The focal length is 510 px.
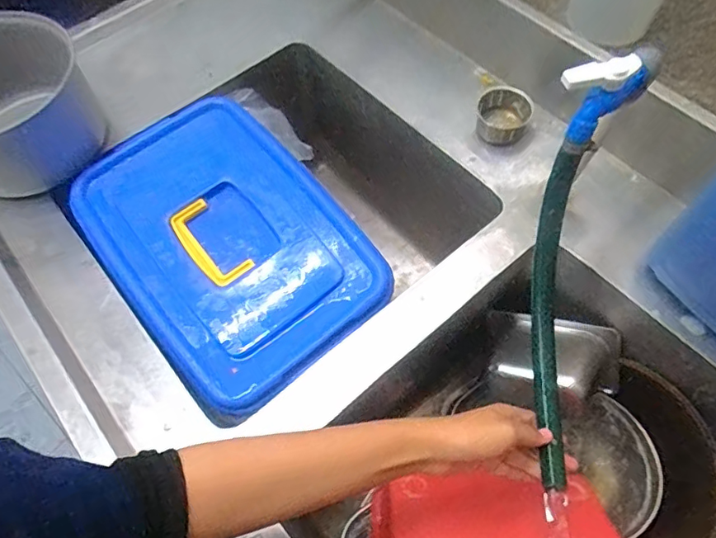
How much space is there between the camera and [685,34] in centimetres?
71.2

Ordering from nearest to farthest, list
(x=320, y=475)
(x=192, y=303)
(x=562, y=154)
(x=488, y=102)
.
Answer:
(x=320, y=475) < (x=562, y=154) < (x=192, y=303) < (x=488, y=102)

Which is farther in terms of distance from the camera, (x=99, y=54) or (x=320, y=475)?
(x=99, y=54)

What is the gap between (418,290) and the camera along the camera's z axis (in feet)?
1.983

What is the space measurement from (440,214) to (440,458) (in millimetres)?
574

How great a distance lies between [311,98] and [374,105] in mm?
106

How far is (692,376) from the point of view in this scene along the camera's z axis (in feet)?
1.954

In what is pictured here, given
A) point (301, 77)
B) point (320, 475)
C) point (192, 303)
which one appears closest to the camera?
point (320, 475)

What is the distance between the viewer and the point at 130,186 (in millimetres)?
706

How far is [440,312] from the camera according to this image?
597 mm

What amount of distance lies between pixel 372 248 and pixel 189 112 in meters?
0.328

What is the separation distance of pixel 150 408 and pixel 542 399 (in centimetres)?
41.0

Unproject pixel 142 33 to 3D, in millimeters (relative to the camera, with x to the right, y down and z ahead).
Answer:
(-326, -356, 777)

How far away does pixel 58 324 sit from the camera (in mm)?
612

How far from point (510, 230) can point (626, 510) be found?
37.3 cm

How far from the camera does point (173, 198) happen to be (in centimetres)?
70.1

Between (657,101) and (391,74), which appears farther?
(391,74)

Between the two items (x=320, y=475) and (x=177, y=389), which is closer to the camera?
(x=320, y=475)

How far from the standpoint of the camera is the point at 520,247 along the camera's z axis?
637 millimetres

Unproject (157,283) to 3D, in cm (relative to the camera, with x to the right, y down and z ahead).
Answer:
(-25.3, 1.8, 64.9)

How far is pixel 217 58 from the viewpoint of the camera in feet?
2.813

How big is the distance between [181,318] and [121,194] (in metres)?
0.206

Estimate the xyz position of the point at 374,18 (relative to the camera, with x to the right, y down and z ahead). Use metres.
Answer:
(0.027, -0.404, 0.829)
